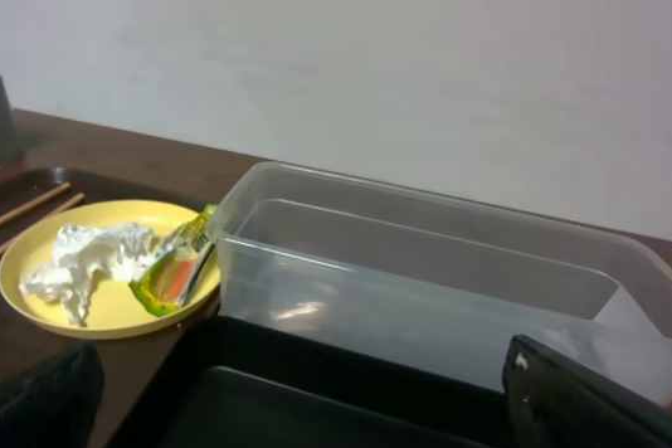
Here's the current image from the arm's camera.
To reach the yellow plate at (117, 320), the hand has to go left.
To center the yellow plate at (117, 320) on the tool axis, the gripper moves 5.4 inches left and 4.9 inches down.
